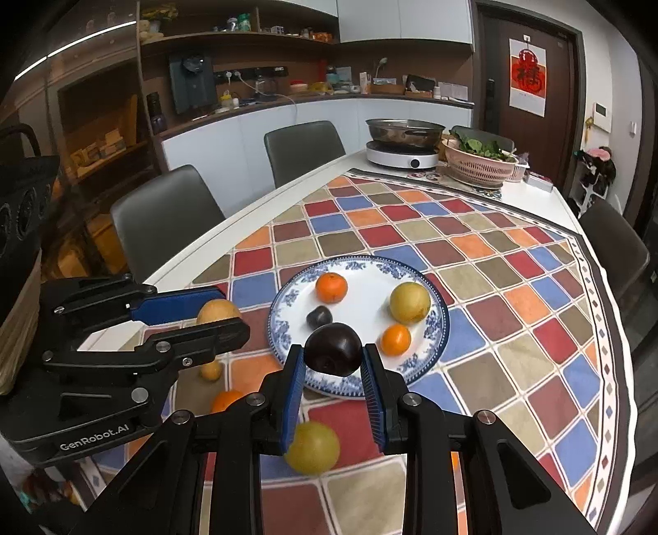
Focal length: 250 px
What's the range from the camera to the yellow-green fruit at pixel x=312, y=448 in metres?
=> 0.164
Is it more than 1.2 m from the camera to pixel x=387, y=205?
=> nope
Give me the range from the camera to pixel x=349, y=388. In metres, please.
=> 0.228
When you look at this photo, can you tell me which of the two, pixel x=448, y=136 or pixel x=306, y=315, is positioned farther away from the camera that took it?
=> pixel x=448, y=136
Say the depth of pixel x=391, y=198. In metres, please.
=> 0.559
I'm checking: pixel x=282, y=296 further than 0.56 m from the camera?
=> nope
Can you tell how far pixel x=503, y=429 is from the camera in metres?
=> 0.055
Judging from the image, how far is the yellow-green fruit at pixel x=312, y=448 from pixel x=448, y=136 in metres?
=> 0.886
